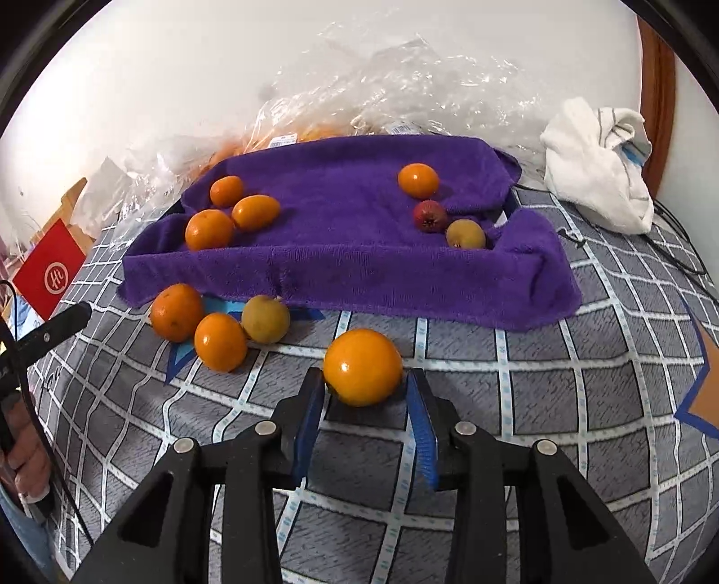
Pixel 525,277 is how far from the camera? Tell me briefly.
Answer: Estimated at 4.7 in.
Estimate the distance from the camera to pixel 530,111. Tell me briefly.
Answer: Somewhere near 10.2 in.
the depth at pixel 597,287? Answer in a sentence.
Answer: It's about 5.2 in away.
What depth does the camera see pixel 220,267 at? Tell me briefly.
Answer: Around 6.2 in.
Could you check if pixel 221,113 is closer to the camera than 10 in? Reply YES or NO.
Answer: NO.
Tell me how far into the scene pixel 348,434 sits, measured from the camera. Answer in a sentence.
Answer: That's 4.4 in.
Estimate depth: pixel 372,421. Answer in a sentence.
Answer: That's 4.5 in.
